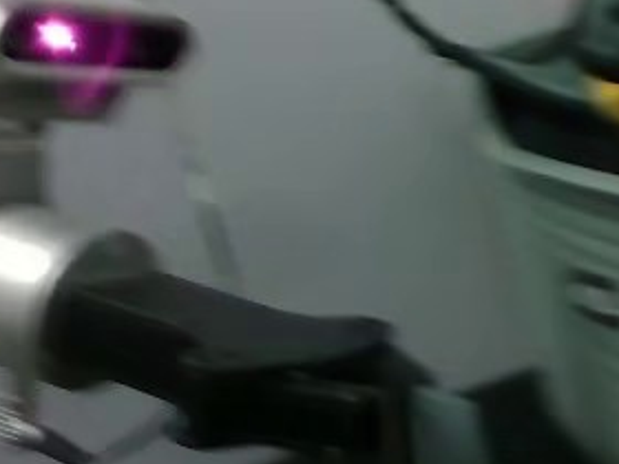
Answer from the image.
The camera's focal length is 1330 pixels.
Input: Guess how far the surface at <202, 91> is from the lens. A rough figure will do.
Output: approx. 0.70 metres
Input: Camera distance of the surface at <171, 204>? A rough figure will do.
Output: approx. 0.70 metres
Input: From the camera, how far is the surface at <330, 288>? A rough figure will do.
Output: approx. 0.73 metres
